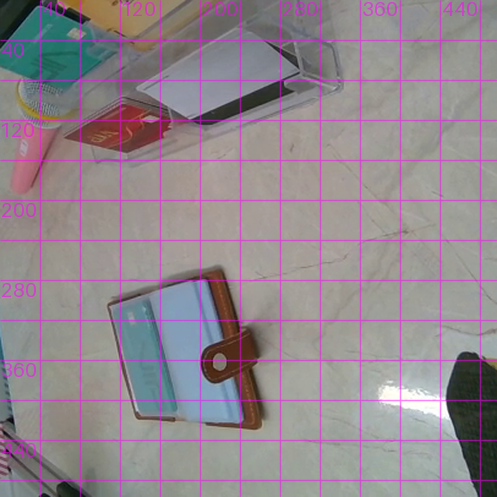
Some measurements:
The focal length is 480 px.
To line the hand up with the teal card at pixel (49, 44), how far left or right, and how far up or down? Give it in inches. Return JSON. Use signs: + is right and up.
{"right_in": -3.9, "up_in": 1.2}
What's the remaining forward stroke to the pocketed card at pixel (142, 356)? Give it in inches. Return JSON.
{"result_in": 8.9}
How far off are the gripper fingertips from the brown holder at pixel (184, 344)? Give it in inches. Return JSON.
{"result_in": 10.2}
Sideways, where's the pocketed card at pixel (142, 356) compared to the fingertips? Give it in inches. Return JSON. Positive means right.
{"right_in": -2.2}
